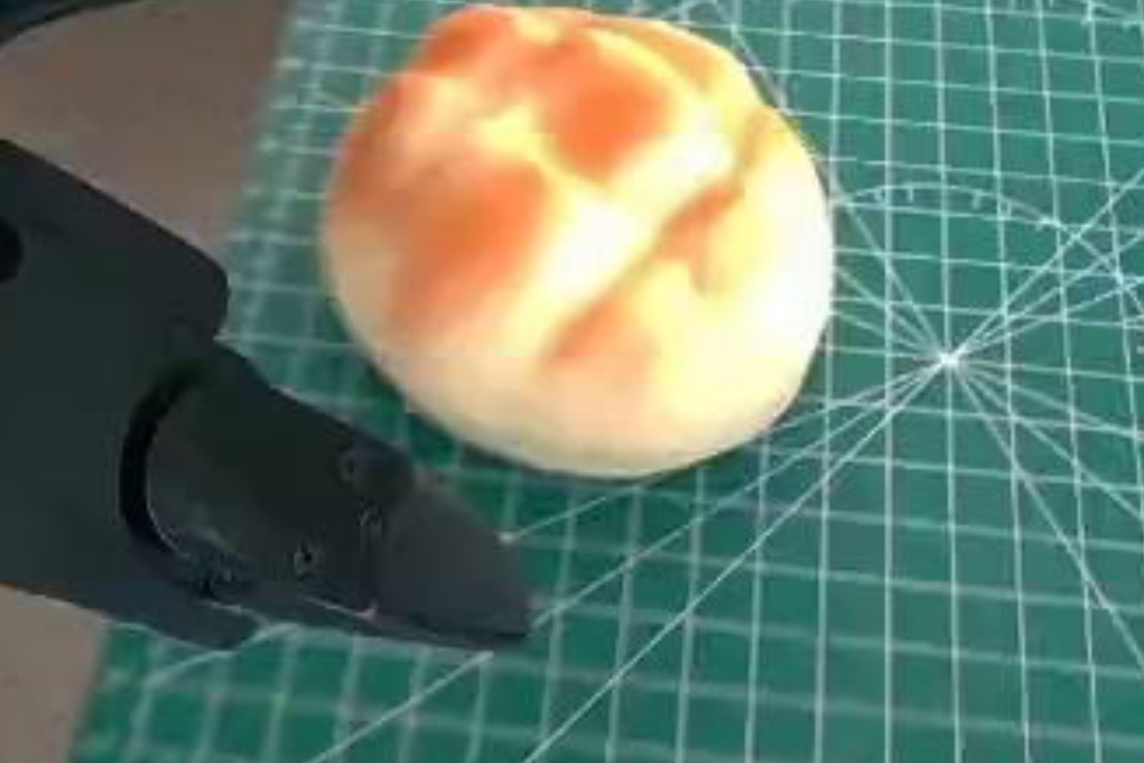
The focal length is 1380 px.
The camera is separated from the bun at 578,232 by 18.0 centimetres.
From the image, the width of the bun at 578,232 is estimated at 7.2 centimetres.
